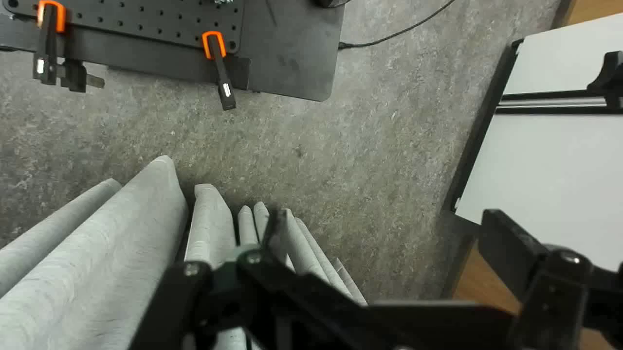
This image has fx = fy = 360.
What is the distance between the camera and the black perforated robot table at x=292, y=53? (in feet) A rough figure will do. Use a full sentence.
Relative to the camera, the black perforated robot table at x=292, y=53 sits at a depth of 2 feet.
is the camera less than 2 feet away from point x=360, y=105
No
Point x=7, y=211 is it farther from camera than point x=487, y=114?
No
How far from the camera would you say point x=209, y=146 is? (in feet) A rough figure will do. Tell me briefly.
Point x=209, y=146 has a depth from the camera of 5 feet.
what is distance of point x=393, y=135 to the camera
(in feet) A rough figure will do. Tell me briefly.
The z-distance from the camera to point x=393, y=135 is 6 feet.
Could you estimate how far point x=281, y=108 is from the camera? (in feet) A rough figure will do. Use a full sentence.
In this image, the depth of point x=281, y=108 is roughly 5 feet.
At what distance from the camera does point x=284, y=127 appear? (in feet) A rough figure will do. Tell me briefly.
The depth of point x=284, y=127 is 5 feet.
